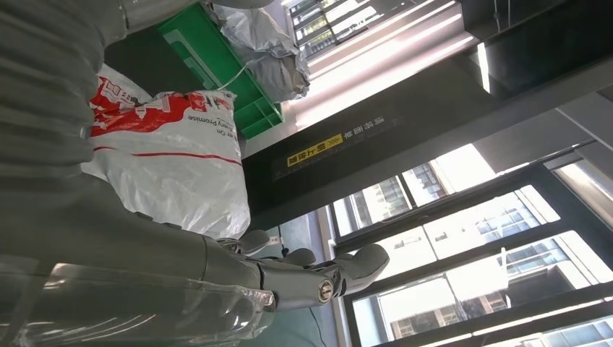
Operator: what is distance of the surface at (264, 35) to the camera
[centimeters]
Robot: 59.7 cm
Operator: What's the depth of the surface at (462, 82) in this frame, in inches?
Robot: 16.6 in
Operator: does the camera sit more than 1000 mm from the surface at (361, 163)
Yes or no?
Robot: no
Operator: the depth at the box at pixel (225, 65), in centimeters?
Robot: 63.1 cm
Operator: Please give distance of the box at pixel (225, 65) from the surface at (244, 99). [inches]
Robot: 3.4 in
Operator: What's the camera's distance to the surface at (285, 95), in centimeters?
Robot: 66.6 cm
